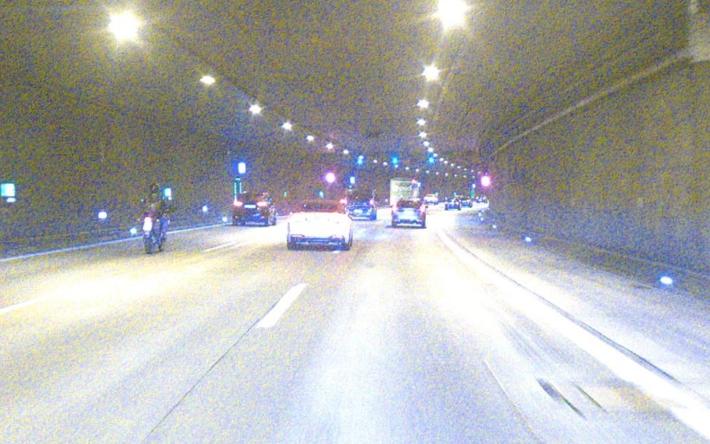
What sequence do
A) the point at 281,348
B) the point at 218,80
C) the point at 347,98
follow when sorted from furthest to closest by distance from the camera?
the point at 347,98 > the point at 218,80 > the point at 281,348

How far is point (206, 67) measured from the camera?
31500mm

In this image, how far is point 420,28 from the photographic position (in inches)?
1010

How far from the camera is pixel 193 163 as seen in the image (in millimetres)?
58288

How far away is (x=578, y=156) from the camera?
1385 inches

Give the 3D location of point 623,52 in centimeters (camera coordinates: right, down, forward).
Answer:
(604, -363, 2563)

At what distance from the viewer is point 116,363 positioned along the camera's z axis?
10.6 m

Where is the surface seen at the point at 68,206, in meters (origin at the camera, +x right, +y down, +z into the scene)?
(-9.09, -0.47, 37.02)

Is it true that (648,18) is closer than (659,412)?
No

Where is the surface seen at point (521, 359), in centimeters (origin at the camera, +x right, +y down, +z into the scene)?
(158, 124, 1094)

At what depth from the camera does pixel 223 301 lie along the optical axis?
665 inches

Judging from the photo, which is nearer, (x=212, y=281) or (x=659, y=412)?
(x=659, y=412)

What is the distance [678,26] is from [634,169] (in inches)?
238

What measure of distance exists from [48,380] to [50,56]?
70.7ft

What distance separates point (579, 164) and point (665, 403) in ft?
88.5

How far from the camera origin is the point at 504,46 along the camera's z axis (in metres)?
29.0

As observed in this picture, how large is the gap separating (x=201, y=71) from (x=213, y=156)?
30451mm

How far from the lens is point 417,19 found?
965 inches

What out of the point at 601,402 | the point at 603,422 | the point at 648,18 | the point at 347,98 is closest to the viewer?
the point at 603,422

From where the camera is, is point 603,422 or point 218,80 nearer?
point 603,422

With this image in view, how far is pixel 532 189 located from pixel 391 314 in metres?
34.2

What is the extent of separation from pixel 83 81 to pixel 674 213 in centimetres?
1956

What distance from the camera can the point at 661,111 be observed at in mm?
24414
